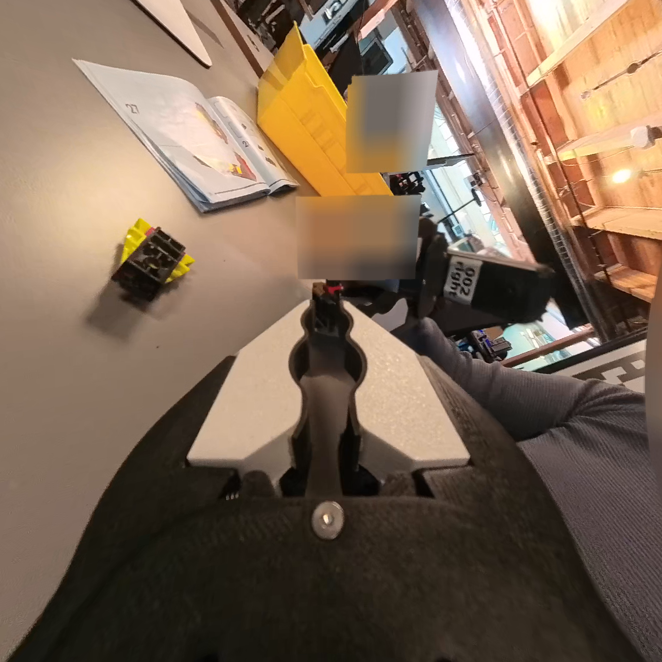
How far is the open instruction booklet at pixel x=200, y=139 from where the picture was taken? 22.6 centimetres
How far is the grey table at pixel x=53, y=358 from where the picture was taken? 9.4 centimetres
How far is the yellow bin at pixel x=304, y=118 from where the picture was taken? 39.6 centimetres
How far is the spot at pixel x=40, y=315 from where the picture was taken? 9.6 centimetres
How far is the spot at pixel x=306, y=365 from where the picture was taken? 11.2 centimetres
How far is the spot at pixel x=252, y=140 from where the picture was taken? 30.6 centimetres
